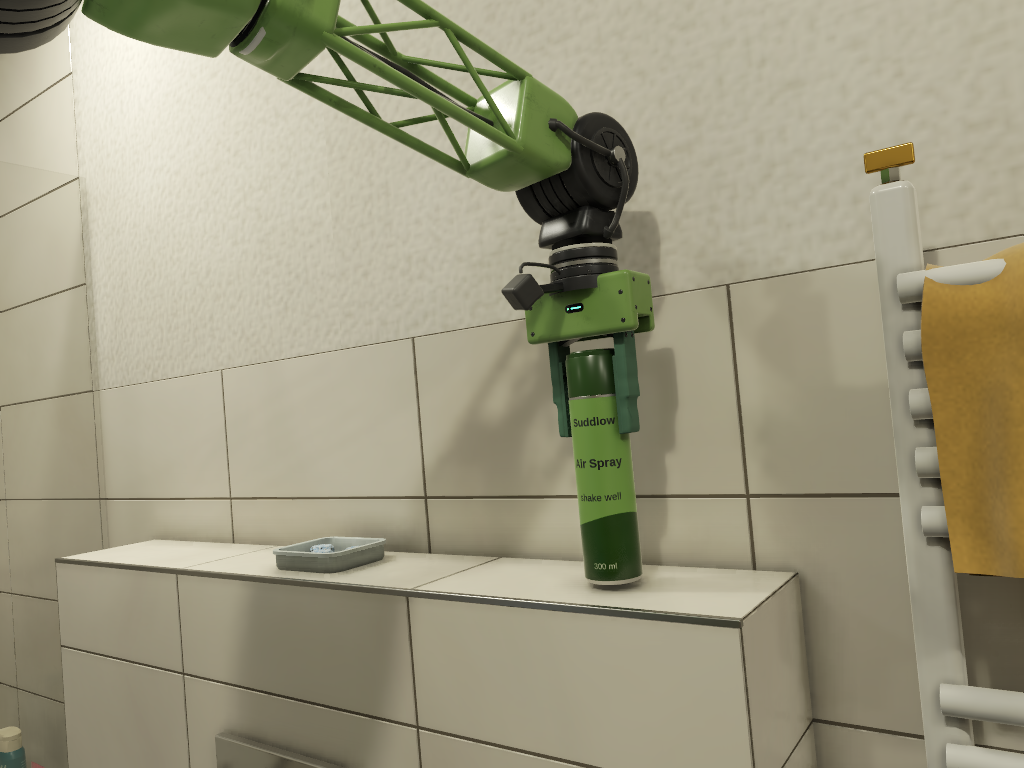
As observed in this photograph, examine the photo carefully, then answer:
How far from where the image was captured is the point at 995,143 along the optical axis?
0.590 metres

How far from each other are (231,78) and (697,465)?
2.983ft

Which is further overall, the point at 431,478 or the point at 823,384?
the point at 431,478

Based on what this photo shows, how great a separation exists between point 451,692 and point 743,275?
475 millimetres

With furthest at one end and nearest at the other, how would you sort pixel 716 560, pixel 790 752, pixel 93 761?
pixel 93 761 > pixel 716 560 > pixel 790 752

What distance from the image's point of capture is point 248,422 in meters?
1.134

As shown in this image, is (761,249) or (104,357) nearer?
(761,249)

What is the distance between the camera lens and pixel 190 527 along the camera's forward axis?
1.226 meters

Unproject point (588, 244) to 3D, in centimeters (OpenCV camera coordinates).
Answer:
(6.8, -12.3, 67.0)

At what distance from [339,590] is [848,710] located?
49.6 centimetres

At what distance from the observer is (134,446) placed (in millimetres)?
1320

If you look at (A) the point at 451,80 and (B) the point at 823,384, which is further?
(A) the point at 451,80

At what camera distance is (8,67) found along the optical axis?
5.163ft

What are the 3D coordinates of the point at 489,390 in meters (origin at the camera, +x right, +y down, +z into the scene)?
(-0.026, 0.008, 0.875)

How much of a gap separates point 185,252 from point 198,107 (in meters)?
0.228

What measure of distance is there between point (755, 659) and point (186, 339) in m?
1.008

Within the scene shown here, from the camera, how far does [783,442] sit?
0.685 m

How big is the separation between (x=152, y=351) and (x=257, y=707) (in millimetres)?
672

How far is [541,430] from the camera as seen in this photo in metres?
0.835

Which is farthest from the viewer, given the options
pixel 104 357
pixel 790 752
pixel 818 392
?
pixel 104 357

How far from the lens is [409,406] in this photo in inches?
37.26

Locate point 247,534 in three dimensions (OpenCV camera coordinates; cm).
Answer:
(-39.8, 22.7, 114.1)

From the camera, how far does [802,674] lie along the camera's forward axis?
660mm
